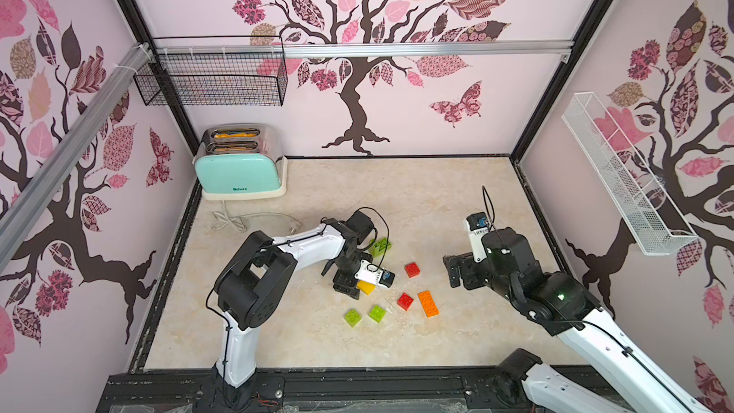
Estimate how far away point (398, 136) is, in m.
1.22
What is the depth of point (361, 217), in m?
0.80
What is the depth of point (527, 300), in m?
0.51
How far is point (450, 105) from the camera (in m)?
1.13
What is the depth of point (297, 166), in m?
1.22
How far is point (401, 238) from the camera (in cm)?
102.1
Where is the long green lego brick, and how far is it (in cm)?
(378, 249), 95.6 cm
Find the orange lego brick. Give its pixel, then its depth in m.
(430, 308), 0.874 m
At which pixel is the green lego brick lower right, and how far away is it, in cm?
(376, 313), 85.6 cm
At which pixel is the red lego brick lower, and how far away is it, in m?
(405, 301), 0.872 m
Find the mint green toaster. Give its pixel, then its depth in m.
(231, 157), 1.006 m
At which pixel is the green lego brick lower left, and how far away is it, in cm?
(353, 317), 85.3 cm
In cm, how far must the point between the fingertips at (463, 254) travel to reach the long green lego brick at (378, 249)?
26.4
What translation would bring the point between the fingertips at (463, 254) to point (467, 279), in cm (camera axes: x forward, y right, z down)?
-10.0, -2.7, 2.9
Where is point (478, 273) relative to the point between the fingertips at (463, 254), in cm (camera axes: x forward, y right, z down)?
-11.3, -1.2, 1.5
